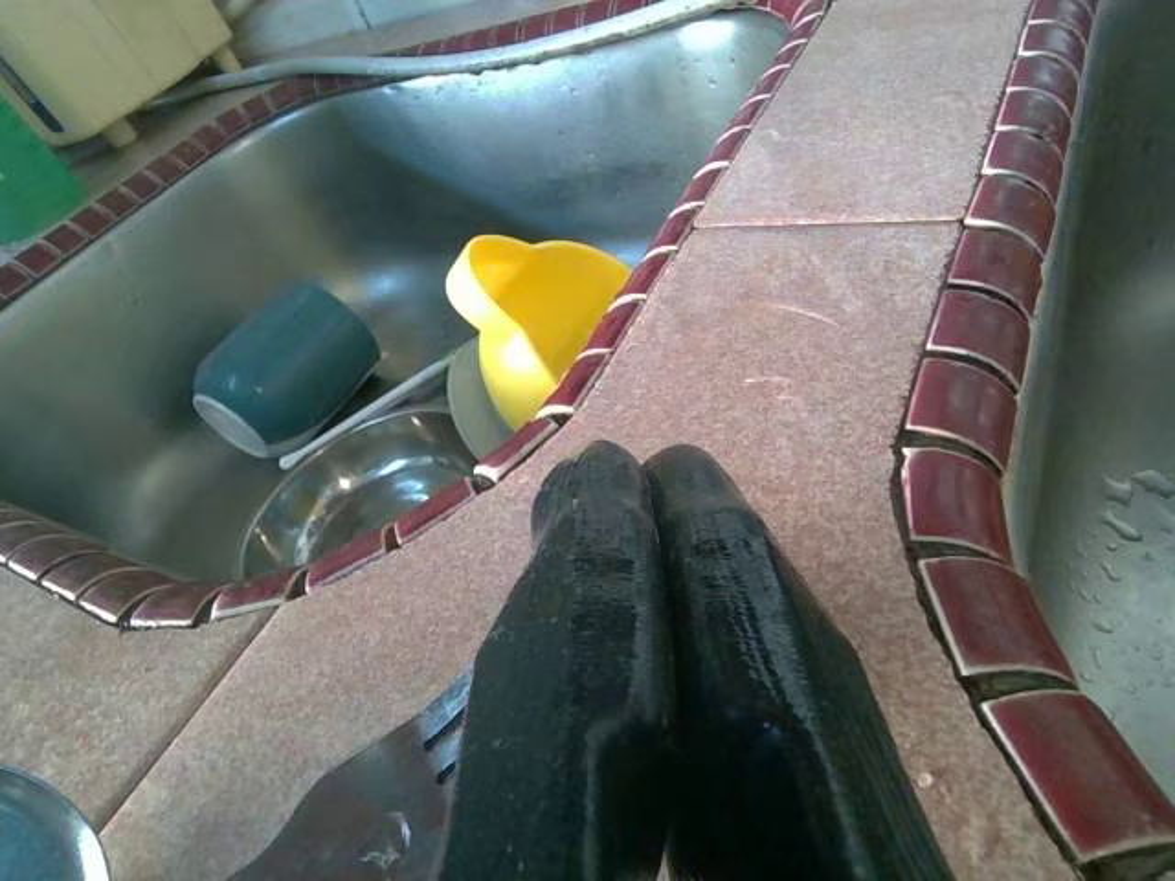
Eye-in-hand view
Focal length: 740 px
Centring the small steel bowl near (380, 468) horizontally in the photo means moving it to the right.
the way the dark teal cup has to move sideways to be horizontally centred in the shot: right.
